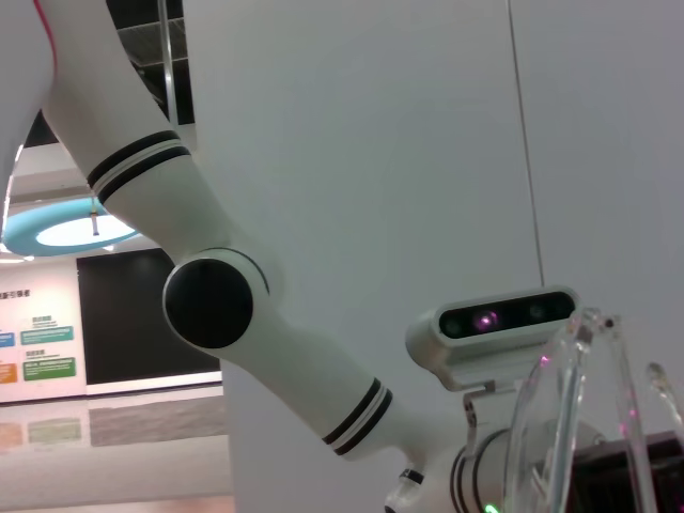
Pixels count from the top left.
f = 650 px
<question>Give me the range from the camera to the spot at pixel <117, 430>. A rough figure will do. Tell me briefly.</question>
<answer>Maybe 5499 millimetres.</answer>
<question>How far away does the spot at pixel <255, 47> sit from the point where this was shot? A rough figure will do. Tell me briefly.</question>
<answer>Maybe 761 millimetres.</answer>
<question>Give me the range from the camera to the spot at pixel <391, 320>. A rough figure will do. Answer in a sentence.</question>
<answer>It's roughly 741 millimetres from the lens.</answer>
